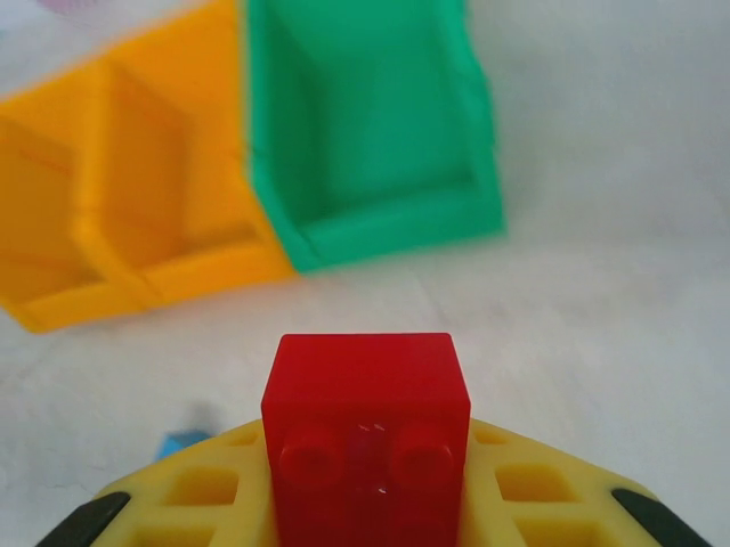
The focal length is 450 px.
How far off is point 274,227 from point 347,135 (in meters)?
0.102

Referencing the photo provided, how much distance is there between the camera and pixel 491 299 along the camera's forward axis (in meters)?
0.252

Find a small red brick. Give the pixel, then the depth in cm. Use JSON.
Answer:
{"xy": [365, 438], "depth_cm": 6.6}

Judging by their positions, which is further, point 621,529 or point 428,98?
point 428,98

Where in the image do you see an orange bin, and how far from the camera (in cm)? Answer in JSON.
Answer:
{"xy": [171, 194], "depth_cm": 33.8}

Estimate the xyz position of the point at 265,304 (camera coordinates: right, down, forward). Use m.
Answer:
(-0.065, 0.020, 0.308)

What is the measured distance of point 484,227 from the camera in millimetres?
226

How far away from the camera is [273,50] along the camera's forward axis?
26.6 centimetres

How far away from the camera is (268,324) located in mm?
304

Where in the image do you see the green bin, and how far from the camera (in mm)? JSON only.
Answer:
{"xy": [365, 125], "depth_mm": 305}

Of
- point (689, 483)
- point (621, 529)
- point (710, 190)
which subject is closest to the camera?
point (621, 529)

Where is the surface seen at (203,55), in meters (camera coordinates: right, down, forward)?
(-0.108, -0.153, 0.308)

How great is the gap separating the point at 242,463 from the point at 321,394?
0.062 ft

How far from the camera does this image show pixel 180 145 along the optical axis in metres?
0.359

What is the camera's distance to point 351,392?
66 mm

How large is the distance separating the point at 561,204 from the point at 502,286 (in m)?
0.056

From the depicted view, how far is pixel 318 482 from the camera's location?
0.218 ft

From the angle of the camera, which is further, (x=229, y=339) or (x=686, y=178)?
(x=229, y=339)

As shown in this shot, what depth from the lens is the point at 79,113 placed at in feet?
1.158

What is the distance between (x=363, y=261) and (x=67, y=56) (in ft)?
1.448
